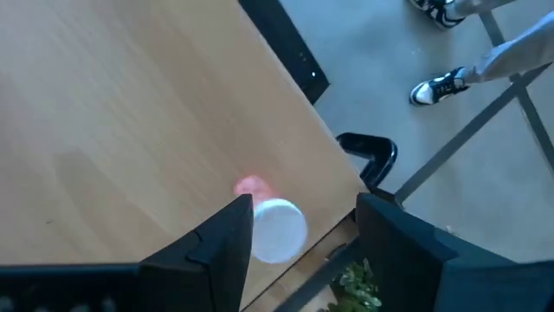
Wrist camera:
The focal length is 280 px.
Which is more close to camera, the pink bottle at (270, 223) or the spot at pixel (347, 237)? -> the pink bottle at (270, 223)
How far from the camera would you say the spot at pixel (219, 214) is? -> 8.4 cm
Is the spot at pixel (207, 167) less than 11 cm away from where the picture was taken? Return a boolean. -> false
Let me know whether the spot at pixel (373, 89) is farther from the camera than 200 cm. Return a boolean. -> false
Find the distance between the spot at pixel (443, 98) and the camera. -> 128.9 cm
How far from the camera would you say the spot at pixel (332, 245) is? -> 21.0 cm
